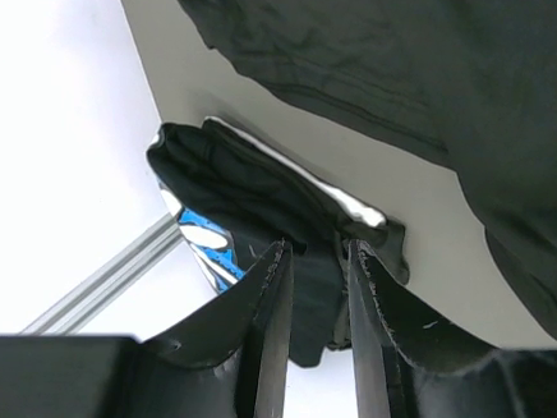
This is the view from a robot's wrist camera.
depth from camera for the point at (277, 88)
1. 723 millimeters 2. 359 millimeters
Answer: 2. 359 millimeters
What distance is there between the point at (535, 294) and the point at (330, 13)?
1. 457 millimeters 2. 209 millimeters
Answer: 2. 209 millimeters
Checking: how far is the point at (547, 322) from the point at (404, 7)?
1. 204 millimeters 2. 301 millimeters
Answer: 1. 204 millimeters
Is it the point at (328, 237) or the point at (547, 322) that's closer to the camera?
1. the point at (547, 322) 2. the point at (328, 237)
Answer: 1. the point at (547, 322)
